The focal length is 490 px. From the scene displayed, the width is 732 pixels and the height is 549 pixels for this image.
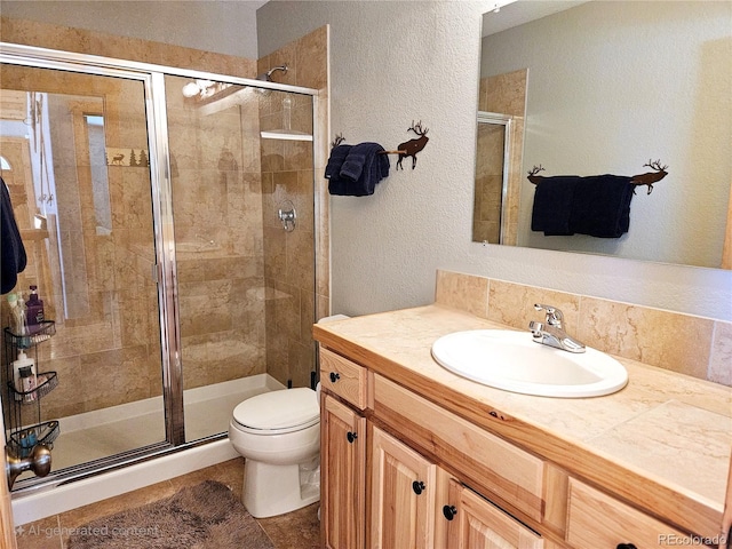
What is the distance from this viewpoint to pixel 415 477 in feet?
4.16

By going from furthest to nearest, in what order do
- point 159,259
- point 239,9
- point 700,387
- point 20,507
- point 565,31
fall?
point 239,9
point 159,259
point 20,507
point 565,31
point 700,387

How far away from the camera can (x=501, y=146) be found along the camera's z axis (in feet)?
5.52

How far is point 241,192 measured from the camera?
2.98 m

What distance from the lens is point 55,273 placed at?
2.59 meters

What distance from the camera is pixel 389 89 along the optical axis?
6.99 feet

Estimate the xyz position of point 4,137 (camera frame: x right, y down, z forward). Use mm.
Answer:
(-1746, -659, 2367)

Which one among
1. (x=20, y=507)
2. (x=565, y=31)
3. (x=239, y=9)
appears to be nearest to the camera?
(x=565, y=31)

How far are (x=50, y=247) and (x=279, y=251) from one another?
121cm

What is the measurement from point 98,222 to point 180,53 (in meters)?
1.14

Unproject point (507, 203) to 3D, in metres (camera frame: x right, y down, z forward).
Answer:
(0.49, -0.25, 1.69)

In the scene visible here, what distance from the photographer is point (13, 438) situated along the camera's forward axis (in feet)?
7.51

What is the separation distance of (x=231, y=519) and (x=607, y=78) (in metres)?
2.12

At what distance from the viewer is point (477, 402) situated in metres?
1.06

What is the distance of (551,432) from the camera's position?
0.91m

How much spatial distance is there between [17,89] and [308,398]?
200 centimetres

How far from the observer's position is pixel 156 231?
2.47m

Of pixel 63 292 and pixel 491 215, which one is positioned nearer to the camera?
pixel 491 215

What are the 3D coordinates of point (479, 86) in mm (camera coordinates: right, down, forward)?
(399, -660, 1722)

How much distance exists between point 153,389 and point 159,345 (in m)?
0.30

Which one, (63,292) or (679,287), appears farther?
(63,292)

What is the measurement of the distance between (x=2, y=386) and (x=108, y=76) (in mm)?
1557

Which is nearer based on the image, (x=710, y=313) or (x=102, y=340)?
(x=710, y=313)
